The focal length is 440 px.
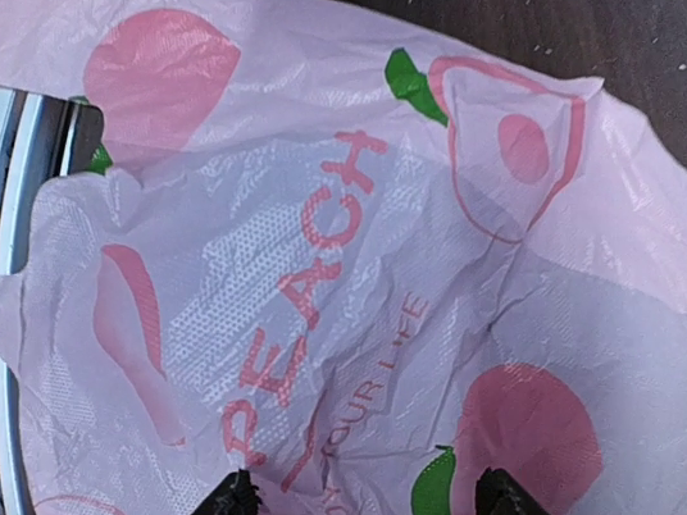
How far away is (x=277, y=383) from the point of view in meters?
0.118

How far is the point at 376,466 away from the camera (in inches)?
4.75

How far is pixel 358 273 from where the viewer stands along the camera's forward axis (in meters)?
0.127

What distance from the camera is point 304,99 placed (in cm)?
14.5

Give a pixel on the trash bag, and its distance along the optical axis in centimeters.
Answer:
(368,279), 12.8 centimeters

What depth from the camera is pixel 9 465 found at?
0.126m

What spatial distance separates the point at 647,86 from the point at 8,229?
293 mm

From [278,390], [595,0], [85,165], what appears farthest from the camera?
[595,0]

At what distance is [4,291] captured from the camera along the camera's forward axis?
0.133m

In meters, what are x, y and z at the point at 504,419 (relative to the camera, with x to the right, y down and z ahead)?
(0.051, 0.052, 0.127)

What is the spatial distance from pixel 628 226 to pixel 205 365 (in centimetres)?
15.9

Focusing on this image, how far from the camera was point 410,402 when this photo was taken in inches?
4.95

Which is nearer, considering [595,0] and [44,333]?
[44,333]

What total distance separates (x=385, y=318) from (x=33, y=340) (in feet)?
0.410

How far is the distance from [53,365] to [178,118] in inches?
3.91

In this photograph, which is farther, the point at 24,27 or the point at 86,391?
the point at 24,27

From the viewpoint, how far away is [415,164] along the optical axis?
13.8 centimetres

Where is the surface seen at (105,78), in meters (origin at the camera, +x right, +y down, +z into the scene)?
(-0.096, -0.072, 0.147)
